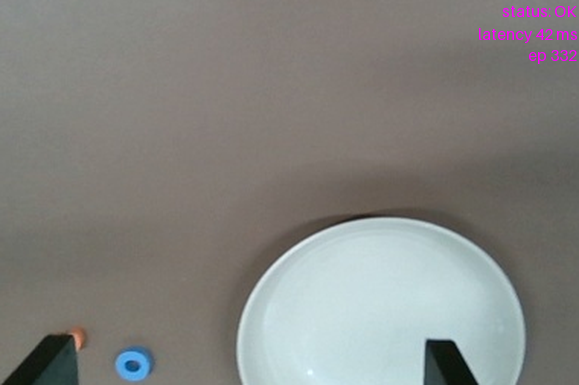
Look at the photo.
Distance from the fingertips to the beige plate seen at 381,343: 11.3 inches.
